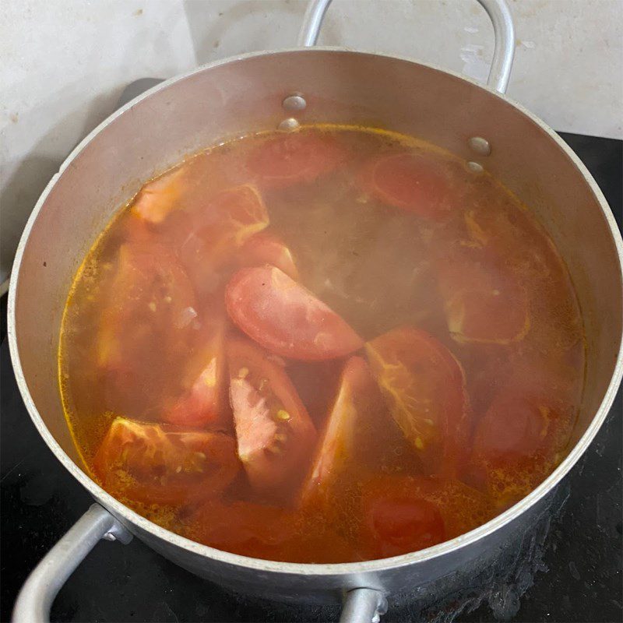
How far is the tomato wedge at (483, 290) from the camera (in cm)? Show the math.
Edges: (483, 250), (483, 343)
Physical size ~ 4.2 cm
Size in pixels = 343 - 250 = 93 px
Focal length ~ 880 px
Distance from the camera = focal length * physical size / size in pixels = 880 * 4.2 / 93 = 39.7 cm
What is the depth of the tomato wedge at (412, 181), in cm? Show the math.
Edges: (364, 166), (452, 202)
Physical size ~ 4.7 cm
Size in pixels = sqrt((452 - 364)**2 + (202 - 166)**2) = 95 px
Distance from the camera = focal length * physical size / size in pixels = 880 * 4.7 / 95 = 43.5 cm
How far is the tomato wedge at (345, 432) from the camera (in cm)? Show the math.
Edges: (357, 356), (306, 507)
Physical size ~ 6.6 cm
Size in pixels = sqrt((357 - 306)**2 + (507 - 356)**2) = 159 px
Distance from the camera = focal length * physical size / size in pixels = 880 * 6.6 / 159 = 36.5 cm
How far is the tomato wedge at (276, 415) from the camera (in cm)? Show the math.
Edges: (246, 340), (269, 491)
Physical size ~ 6.3 cm
Size in pixels = sqrt((269 - 246)**2 + (491 - 340)**2) = 153 px
Distance from the camera = focal length * physical size / size in pixels = 880 * 6.3 / 153 = 36.2 cm
